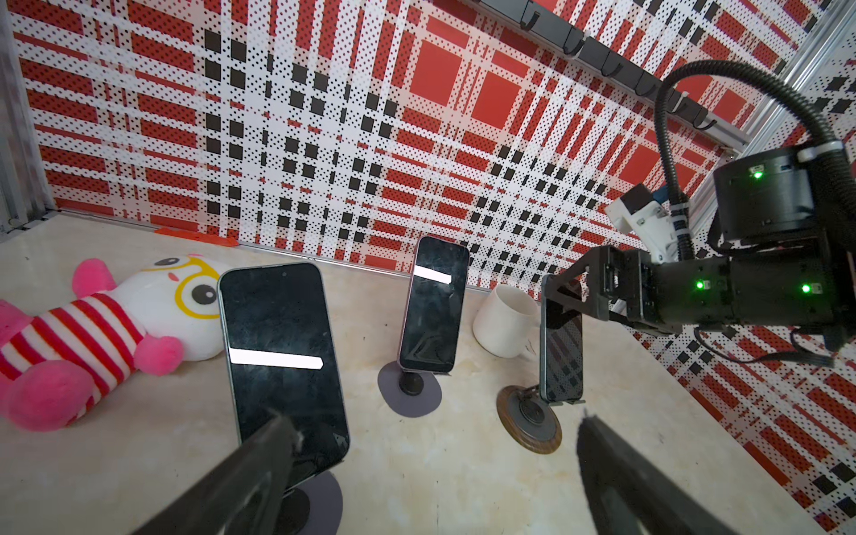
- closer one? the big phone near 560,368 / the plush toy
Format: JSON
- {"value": "plush toy"}
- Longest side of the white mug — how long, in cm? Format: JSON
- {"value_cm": 11.8}
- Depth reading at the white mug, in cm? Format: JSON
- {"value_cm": 47.1}
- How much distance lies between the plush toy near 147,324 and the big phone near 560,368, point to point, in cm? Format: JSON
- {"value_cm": 43.8}
